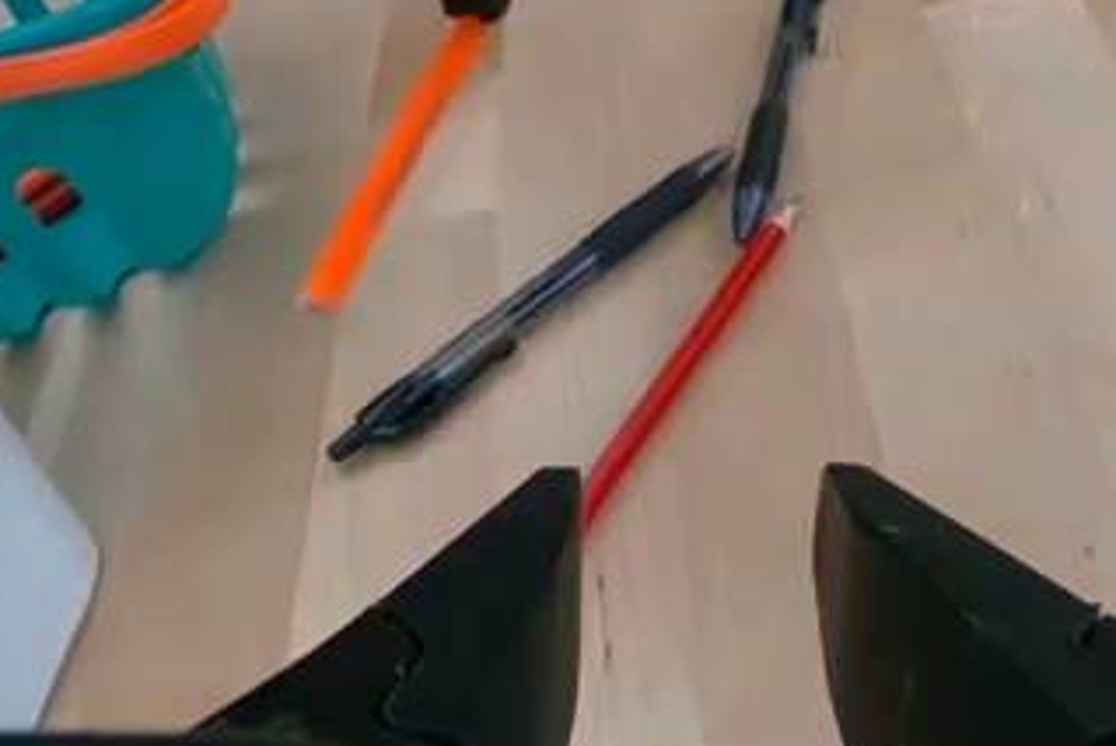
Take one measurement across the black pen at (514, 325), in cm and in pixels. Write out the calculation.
Real size ≈ 14.0 cm
Edge pixels: (338, 461), (729, 160)
Size in the image = √((729 − 338)² + (461 − 160)²) = 493 px
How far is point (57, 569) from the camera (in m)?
0.27
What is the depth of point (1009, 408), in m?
0.26
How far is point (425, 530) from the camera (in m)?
0.28
